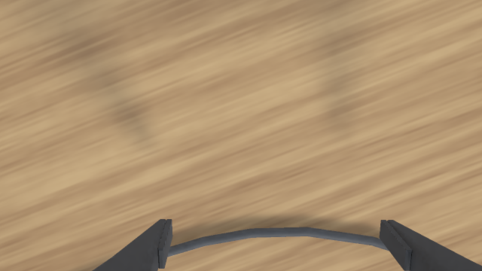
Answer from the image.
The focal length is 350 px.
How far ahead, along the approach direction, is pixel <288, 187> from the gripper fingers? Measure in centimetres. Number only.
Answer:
2.5
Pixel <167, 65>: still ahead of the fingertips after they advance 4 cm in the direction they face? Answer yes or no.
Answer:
No
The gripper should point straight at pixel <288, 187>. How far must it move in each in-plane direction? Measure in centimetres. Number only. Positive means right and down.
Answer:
+0.9, -0.4
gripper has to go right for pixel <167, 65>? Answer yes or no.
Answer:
No
